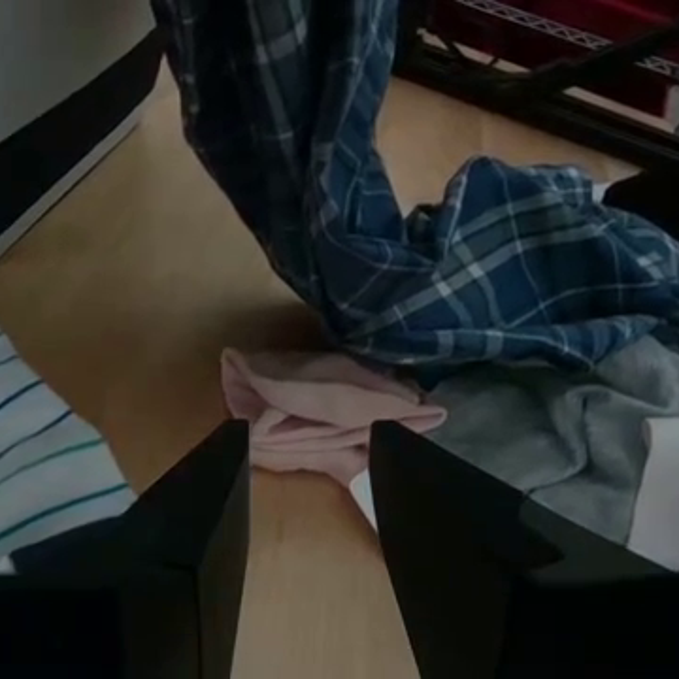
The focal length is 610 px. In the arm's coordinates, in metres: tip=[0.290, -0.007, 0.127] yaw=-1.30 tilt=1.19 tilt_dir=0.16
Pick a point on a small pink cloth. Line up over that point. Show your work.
Small pink cloth: pixel (317, 406)
Going straight down, the gripper lands: below the picture
Offset right in the picture ~ 0.041 m
Offset up in the picture ~ 0.101 m
Picture right, in the arm's axes = (cos(yaw), sin(yaw)) = (cos(-1.30), sin(-1.30)) = (0.267, -0.964)
Picture up, in the arm's axes = (-sin(yaw), cos(yaw)) = (0.964, 0.267)
Move = offset right * picture right + offset up * picture up = 0.041 * (0.267, -0.964) + 0.101 * (0.964, 0.267) = (0.108, -0.013) m
Goal = tip + move = (0.290, -0.007) + (0.108, -0.013) = (0.398, -0.020) m
Length of the move = sqrt(0.108**2 + (-0.013)**2) = 0.109 m
Lined up before the move (within 0.02 m)? 0.109 >= 0.02, so no
